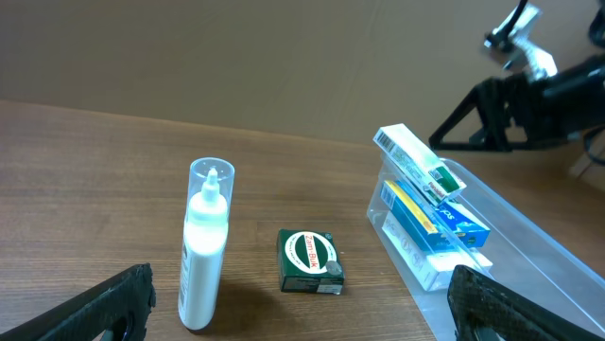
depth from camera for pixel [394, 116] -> approximately 66 cm
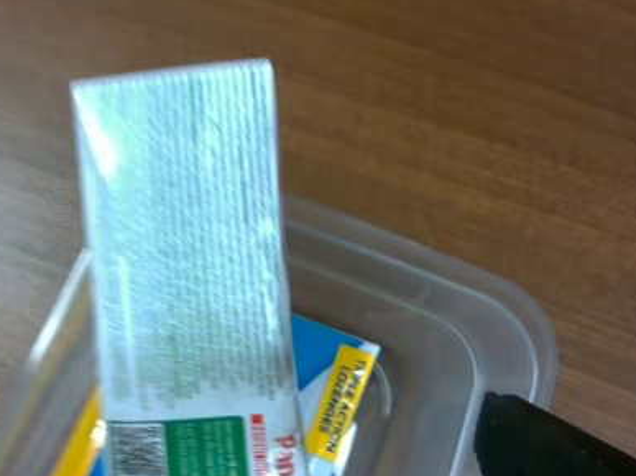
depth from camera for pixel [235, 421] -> approximately 12 cm
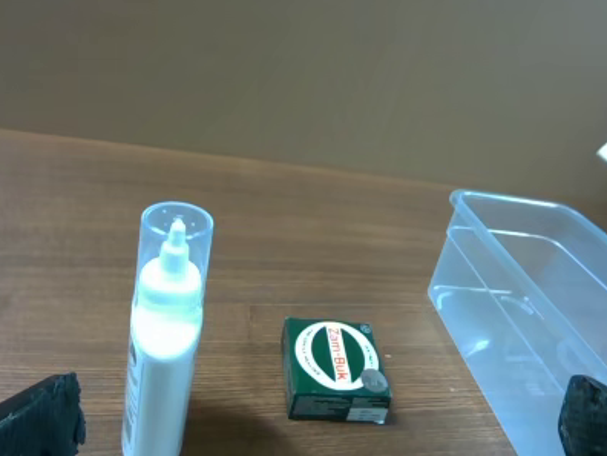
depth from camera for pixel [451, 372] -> approximately 37 cm
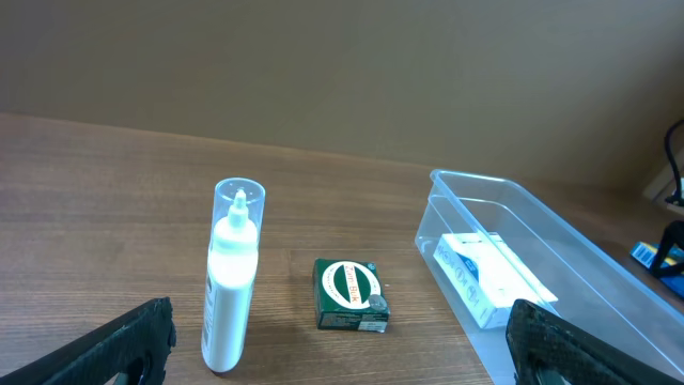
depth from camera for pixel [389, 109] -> approximately 61 cm
